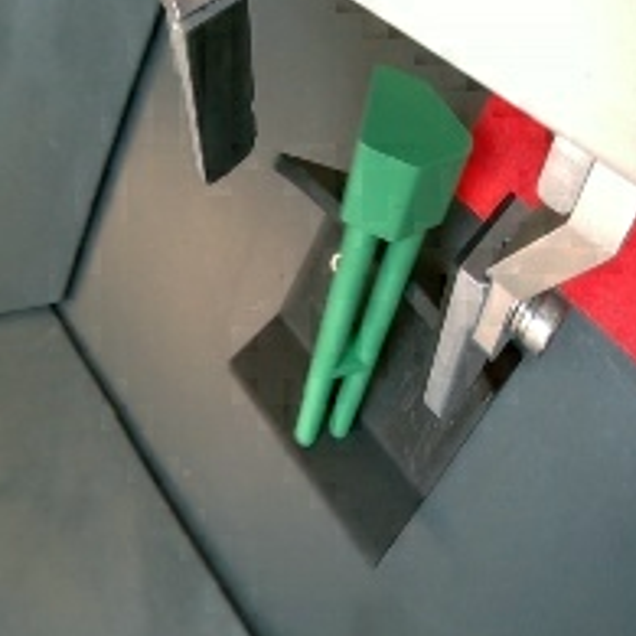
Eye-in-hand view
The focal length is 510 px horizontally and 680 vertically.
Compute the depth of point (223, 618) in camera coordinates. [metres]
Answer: 0.343 metres
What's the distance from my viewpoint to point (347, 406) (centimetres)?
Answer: 26.7 centimetres
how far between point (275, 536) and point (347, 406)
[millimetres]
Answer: 112 millimetres
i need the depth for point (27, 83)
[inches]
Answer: 13.9 inches
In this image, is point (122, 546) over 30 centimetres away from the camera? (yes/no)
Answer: yes
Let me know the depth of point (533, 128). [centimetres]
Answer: 20.3 centimetres
